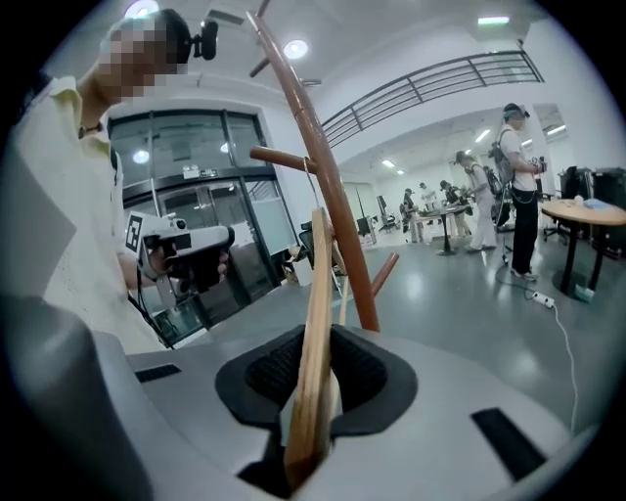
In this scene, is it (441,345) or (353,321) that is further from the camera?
(353,321)

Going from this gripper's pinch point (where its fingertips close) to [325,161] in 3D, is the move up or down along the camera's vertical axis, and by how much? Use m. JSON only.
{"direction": "up", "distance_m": 0.187}

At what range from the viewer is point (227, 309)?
2632mm

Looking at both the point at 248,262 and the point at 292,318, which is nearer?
the point at 292,318

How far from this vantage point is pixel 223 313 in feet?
8.400

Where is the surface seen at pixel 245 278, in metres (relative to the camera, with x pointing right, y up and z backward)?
(-1.550, -0.540, -2.980)

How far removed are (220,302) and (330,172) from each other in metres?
3.241

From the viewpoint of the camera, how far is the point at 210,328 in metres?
2.308

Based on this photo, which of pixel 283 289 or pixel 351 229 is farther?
pixel 283 289

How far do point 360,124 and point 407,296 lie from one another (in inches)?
161.88

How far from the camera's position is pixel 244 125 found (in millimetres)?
3134

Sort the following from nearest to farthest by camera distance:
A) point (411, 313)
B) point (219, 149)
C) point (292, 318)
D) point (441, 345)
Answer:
1. point (441, 345)
2. point (411, 313)
3. point (292, 318)
4. point (219, 149)

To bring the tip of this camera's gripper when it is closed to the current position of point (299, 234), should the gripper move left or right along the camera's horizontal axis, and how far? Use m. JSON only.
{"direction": "left", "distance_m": 0.328}

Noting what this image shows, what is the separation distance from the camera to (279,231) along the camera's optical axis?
148.06 inches

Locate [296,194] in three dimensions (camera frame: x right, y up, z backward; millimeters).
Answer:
(-537, 1580, -3770)

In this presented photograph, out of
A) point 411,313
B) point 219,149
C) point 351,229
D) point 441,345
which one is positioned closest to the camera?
point 351,229

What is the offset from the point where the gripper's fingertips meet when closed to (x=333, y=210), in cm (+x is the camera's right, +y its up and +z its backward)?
(3.1, 11.6, -10.8)

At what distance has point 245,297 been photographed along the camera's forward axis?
295.1 cm

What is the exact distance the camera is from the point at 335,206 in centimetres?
21.1

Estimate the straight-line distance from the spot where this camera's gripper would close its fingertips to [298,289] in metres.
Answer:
3.075

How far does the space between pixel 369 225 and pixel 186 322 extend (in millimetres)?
5990

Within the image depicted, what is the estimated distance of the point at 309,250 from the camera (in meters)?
2.686

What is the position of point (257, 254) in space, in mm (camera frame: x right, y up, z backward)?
(-1352, -36, -3239)

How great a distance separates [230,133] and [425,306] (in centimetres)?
504.4

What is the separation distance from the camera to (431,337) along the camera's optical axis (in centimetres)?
100.6

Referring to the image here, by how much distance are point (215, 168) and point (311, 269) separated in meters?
3.014

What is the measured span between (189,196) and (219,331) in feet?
8.387
